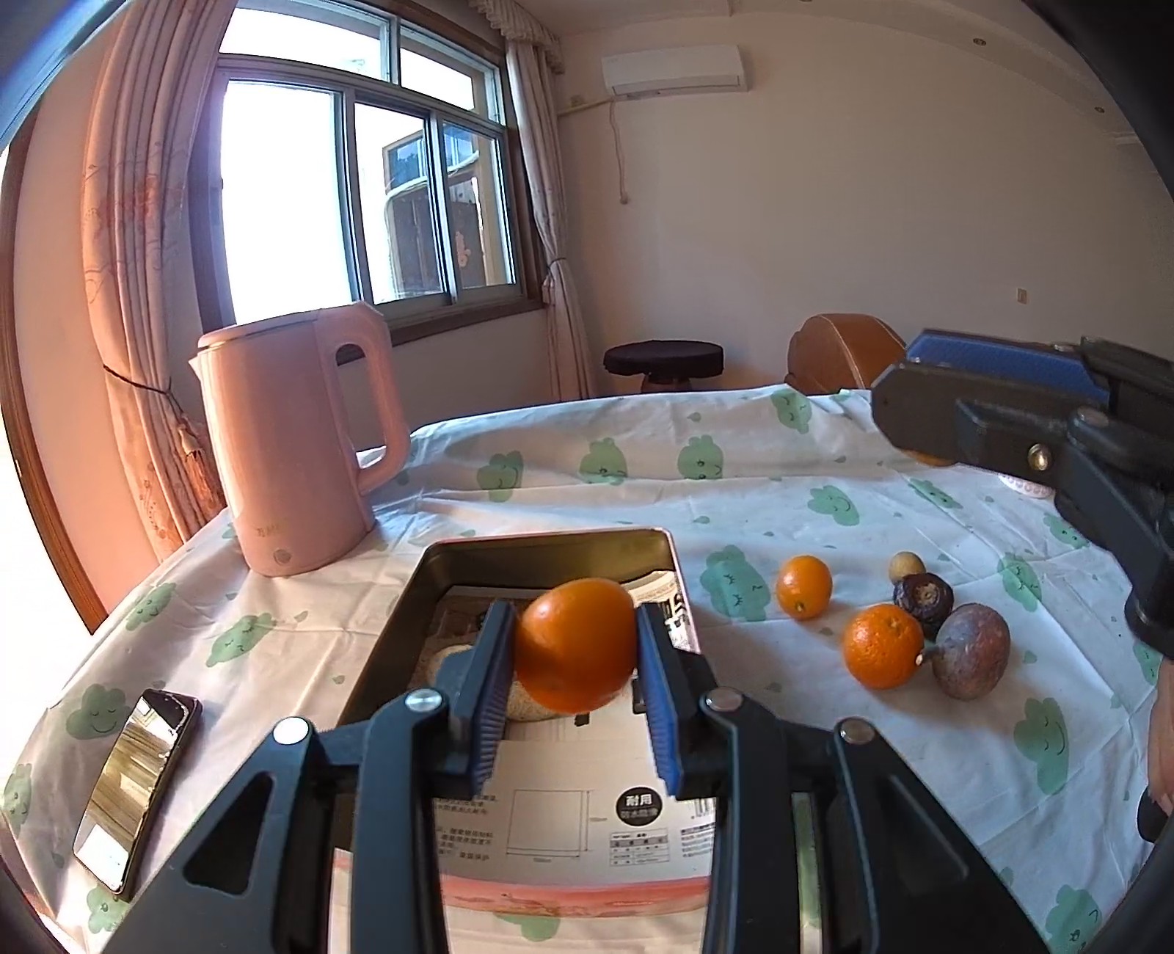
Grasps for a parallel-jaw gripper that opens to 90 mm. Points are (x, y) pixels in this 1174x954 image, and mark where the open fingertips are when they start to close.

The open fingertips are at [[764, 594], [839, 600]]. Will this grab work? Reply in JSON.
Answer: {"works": true}

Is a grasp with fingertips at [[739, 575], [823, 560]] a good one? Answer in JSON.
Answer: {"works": false, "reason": "misses"}

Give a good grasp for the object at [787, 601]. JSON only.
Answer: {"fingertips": [[758, 588], [845, 608]]}

